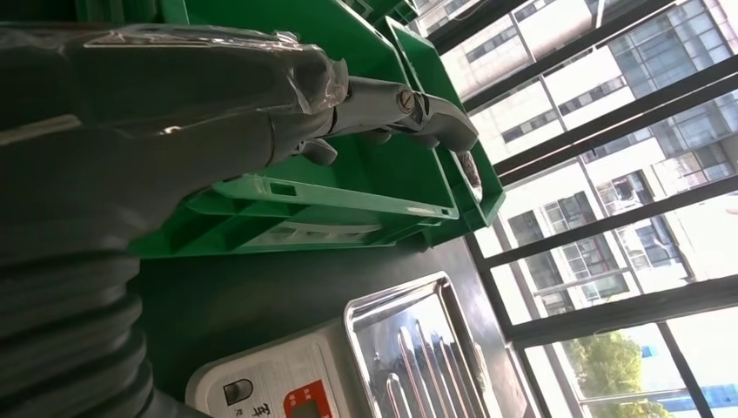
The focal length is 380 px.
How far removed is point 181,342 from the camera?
257mm

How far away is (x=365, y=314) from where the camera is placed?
292 millimetres

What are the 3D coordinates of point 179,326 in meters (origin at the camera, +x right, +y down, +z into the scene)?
(-0.134, 0.079, 0.261)

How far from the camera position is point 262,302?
32.8 centimetres

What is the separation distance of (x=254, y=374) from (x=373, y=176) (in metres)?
0.375

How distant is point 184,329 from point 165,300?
0.024 m

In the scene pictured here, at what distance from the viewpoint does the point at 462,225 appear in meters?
0.626

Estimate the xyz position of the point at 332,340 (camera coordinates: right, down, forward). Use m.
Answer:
(-0.027, 0.093, 0.270)

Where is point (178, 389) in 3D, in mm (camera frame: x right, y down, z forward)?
(-125, 116, 242)

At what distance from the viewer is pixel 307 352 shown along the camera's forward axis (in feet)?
0.853

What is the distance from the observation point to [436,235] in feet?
2.094

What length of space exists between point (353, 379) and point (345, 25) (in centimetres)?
44.8

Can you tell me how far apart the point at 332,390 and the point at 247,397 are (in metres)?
0.055

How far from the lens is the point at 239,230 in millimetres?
289

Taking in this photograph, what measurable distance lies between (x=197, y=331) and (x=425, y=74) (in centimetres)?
74.1

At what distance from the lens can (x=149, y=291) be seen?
254mm

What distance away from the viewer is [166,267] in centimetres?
27.2
